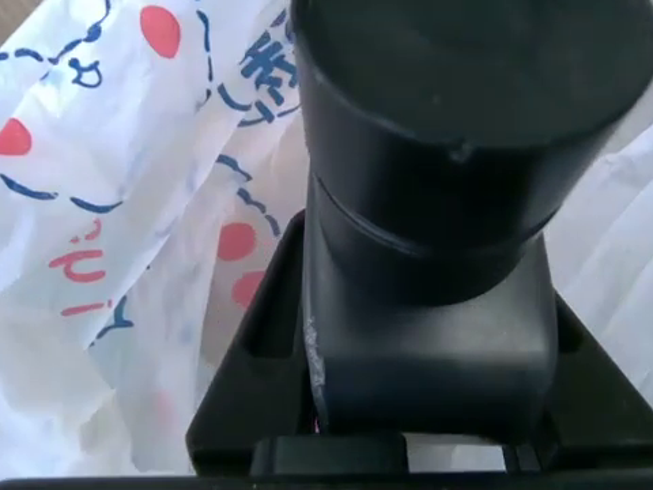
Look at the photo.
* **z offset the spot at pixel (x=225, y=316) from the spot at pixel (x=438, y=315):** 10.4 centimetres
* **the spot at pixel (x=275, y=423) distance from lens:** 7.2 centimetres
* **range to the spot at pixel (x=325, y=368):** 6.9 centimetres
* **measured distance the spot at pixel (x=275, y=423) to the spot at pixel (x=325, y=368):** 1.3 centimetres
